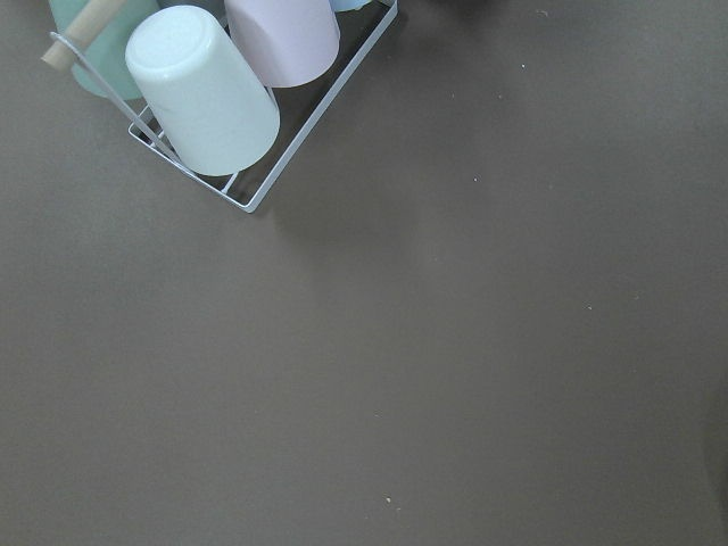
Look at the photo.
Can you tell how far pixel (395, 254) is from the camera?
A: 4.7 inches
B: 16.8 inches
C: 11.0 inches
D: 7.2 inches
B: 16.8 inches
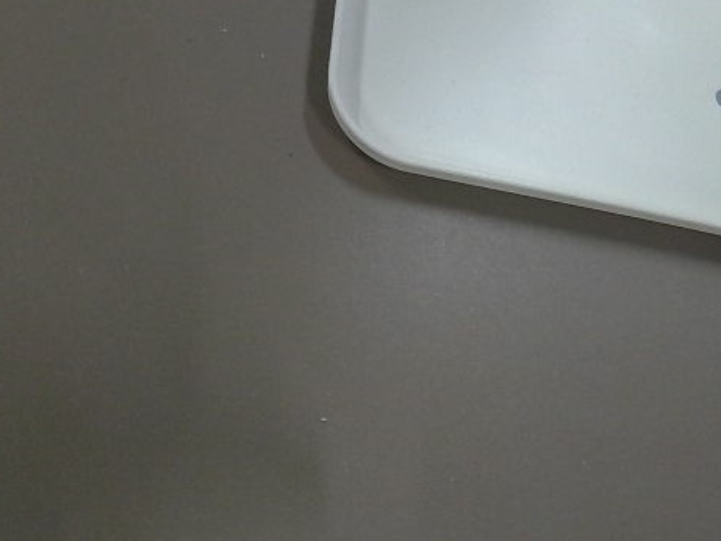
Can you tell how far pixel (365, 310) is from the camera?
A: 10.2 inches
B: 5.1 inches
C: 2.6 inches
A: 10.2 inches
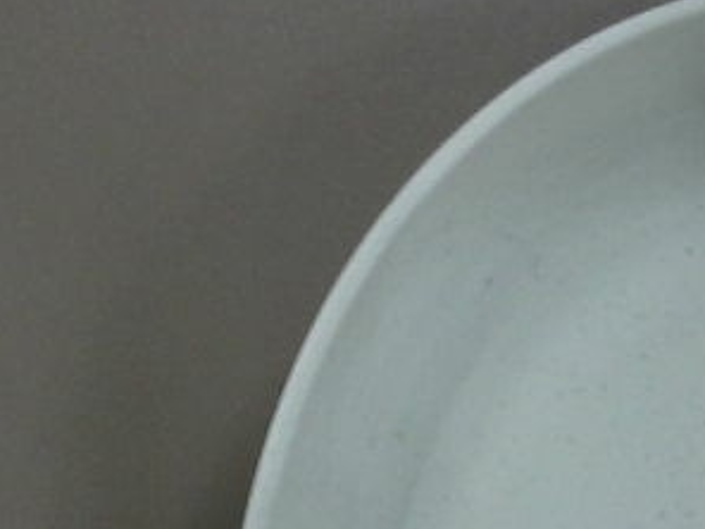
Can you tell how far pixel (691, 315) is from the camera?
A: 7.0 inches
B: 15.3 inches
A: 7.0 inches
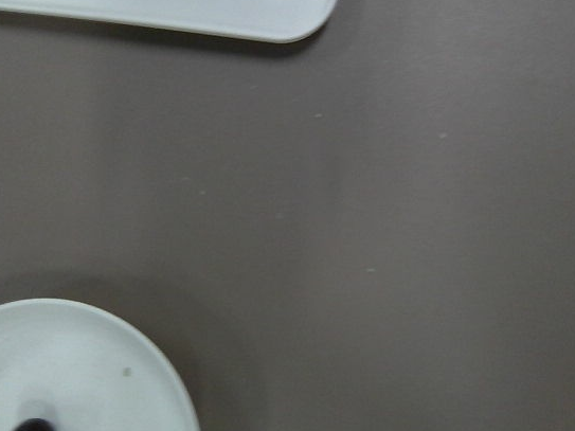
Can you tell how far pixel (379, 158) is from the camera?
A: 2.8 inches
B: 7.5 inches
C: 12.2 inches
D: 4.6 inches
C: 12.2 inches
